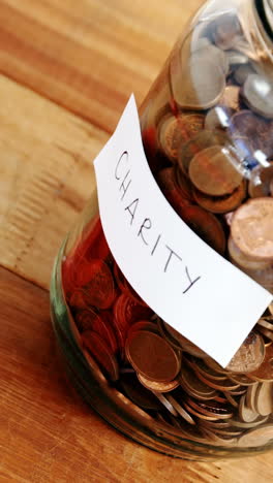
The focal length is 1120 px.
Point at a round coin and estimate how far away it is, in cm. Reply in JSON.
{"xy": [152, 356], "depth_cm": 43.3}
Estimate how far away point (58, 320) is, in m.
0.486
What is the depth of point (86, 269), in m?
0.460
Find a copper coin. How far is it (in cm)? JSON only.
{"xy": [199, 83], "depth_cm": 40.0}
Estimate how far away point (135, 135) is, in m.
0.417
